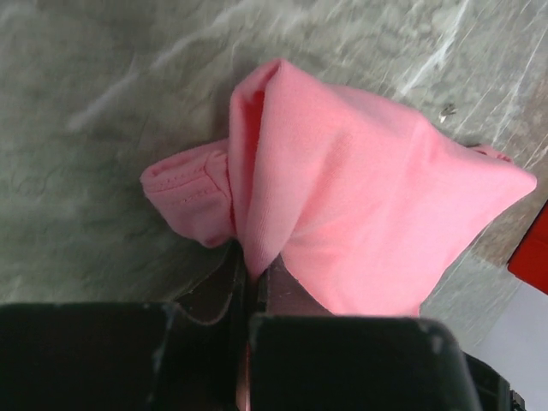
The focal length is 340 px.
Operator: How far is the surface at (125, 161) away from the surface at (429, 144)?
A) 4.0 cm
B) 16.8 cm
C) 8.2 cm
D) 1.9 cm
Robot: B
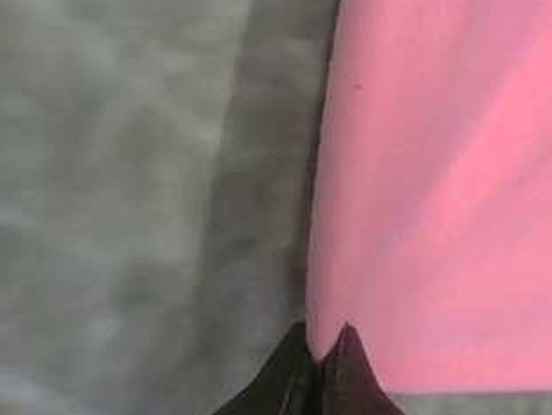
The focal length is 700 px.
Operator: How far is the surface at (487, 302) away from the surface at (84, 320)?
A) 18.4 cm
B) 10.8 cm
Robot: B
